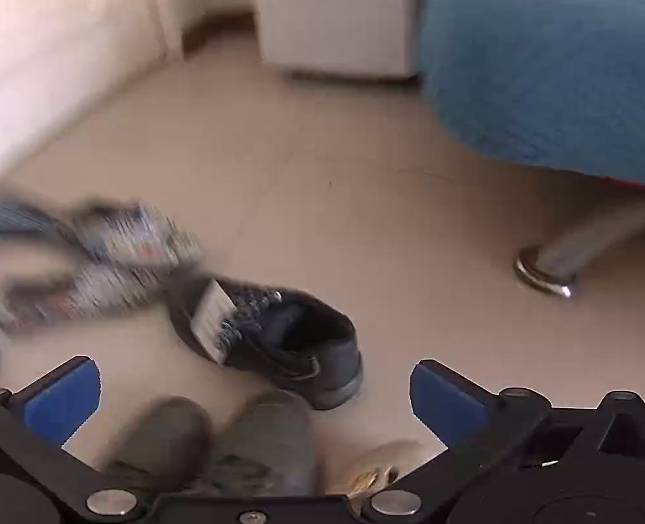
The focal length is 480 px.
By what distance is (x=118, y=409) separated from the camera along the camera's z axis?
1.608 feet

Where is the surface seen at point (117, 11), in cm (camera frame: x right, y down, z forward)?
(-48.4, -61.3, 99.2)

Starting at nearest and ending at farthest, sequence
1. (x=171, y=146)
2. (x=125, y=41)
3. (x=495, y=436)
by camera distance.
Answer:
(x=495, y=436)
(x=171, y=146)
(x=125, y=41)

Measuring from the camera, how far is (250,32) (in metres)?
1.277

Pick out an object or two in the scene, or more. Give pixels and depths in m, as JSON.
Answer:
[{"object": "tagged sneaker", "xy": [286, 342], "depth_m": 0.448}, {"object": "slippers", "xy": [118, 258], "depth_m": 0.590}]

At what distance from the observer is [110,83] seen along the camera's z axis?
106.2 cm

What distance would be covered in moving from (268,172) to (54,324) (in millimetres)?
414

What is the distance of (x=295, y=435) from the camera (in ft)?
1.366

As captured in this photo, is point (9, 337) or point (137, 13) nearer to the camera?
point (9, 337)

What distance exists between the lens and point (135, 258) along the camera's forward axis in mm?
592

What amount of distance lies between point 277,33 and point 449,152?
439 mm

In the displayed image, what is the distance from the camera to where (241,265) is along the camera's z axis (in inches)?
25.11

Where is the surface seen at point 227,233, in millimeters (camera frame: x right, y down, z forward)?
(-136, -40, 686)

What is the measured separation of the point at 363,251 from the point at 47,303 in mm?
428

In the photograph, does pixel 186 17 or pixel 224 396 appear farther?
pixel 186 17

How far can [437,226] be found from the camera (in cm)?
67.0

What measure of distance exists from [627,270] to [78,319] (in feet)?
2.477

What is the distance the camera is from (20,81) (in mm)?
841
